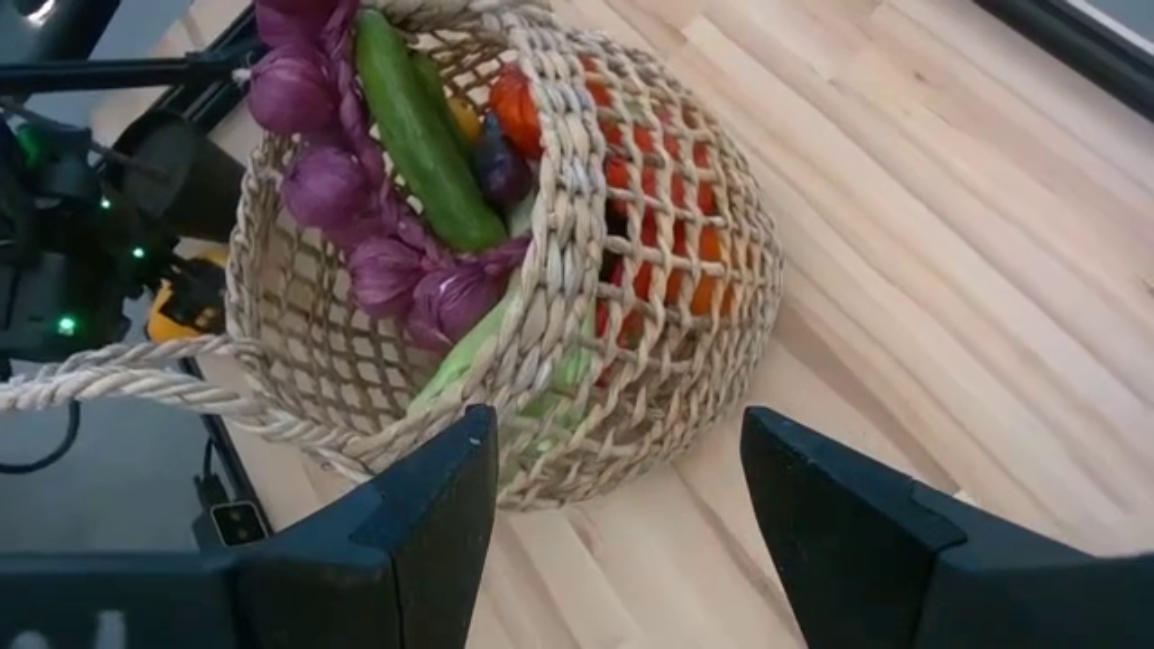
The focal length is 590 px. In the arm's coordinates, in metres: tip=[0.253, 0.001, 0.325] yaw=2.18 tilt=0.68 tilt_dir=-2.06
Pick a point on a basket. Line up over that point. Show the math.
Basket: pixel (595, 426)
Where the gripper would land: (748, 457)
Offset right in the image ≈ -0.057 m
Offset up in the image ≈ 0.011 m
Image right, in the arm's axes = (cos(yaw), sin(yaw)) = (cos(2.18), sin(2.18)) = (-0.572, 0.820)
Image up, in the arm's axes = (-sin(yaw), cos(yaw)) = (-0.820, -0.572)
Move = offset right × image right + offset up × image up = -0.057 × (-0.572, 0.820) + 0.011 × (-0.820, -0.572) = (0.024, -0.053) m
Target = tip + move = (0.253, 0.001) + (0.024, -0.053) = (0.277, -0.052) m
Distance to move = √(0.024² + (-0.053)²) = 0.058 m
Lined up before the move (within 0.02 m)? 0.058 ≥ 0.02, so no
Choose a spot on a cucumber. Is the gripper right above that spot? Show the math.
Cucumber: pixel (462, 219)
Where the gripper would land: (748, 457)
Offset right in the image ≈ -0.148 m
Offset up in the image ≈ 0.139 m
Image right, in the arm's axes = (cos(yaw), sin(yaw)) = (cos(2.18), sin(2.18)) = (-0.572, 0.820)
Image up, in the arm's axes = (-sin(yaw), cos(yaw)) = (-0.820, -0.572)
Move = offset right × image right + offset up × image up = -0.148 × (-0.572, 0.820) + 0.139 × (-0.820, -0.572) = (-0.029, -0.201) m
Target = tip + move = (0.253, 0.001) + (-0.029, -0.201) = (0.224, -0.200) m
Distance to move = √((-0.029)² + (-0.201)²) = 0.203 m
Lined up (within 0.02 m)? 0.203 ≥ 0.02, so no
